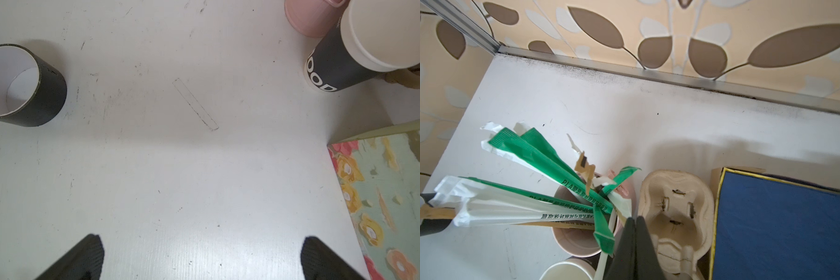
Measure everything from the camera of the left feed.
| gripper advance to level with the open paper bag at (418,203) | 7.6 cm |
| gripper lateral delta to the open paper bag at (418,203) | right 19.9 cm |
